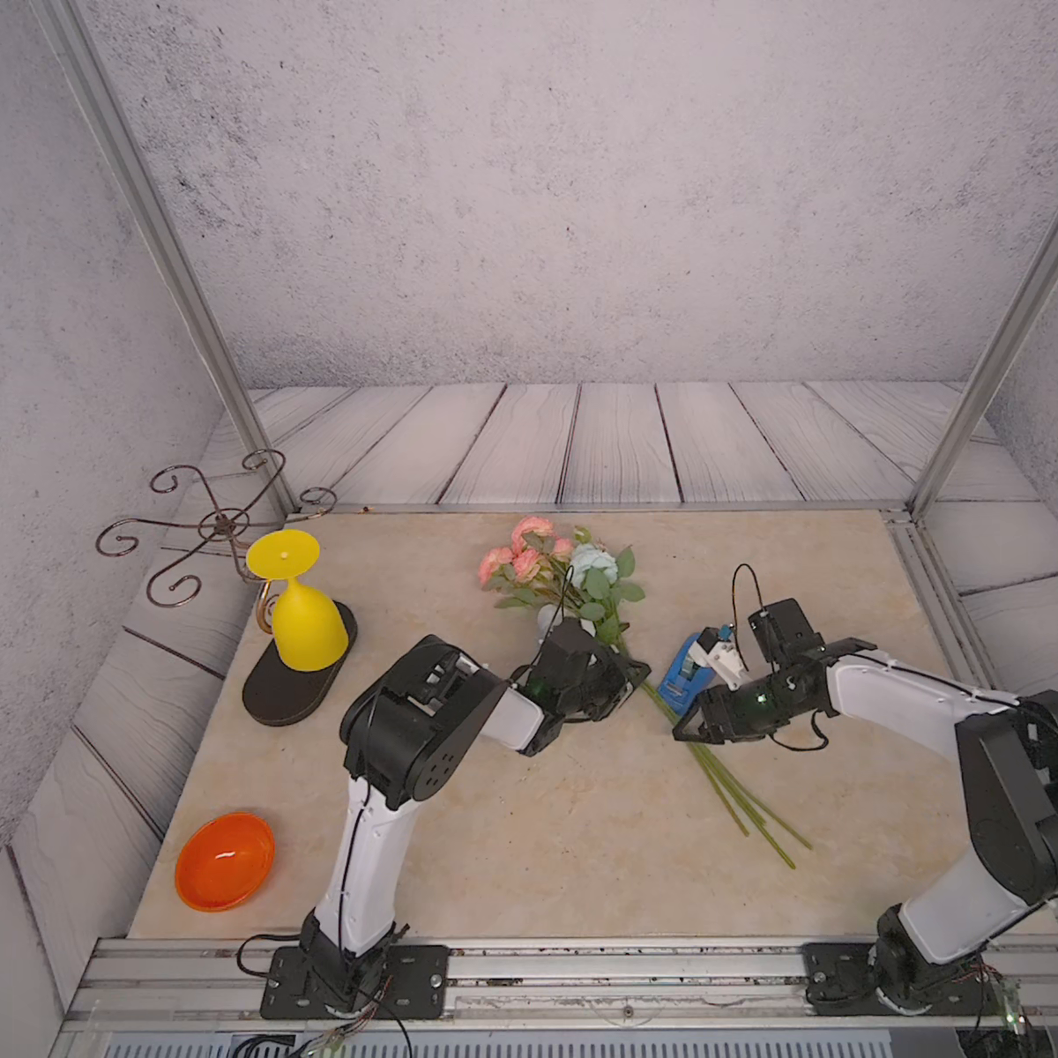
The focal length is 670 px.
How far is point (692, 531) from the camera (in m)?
1.205
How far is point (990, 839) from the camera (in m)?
0.489
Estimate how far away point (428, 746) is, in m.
0.552
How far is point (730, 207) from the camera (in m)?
0.881
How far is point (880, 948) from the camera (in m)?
0.675
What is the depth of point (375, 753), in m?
0.557
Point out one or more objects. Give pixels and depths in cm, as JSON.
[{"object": "black oval tray", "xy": [257, 679], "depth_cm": 99.2}, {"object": "orange plastic bowl", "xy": [227, 860], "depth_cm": 81.5}, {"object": "yellow plastic goblet", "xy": [309, 633], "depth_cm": 78.1}, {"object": "aluminium rail front frame", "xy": [506, 999], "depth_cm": 73.8}, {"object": "curly metal wire stand", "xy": [230, 525], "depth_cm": 78.3}]
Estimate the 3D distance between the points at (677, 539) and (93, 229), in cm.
92.8
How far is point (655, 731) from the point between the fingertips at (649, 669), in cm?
9.2
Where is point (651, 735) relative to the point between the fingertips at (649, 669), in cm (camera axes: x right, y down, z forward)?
-0.3, 8.5, -4.8
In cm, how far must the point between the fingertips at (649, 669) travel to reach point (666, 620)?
11.4
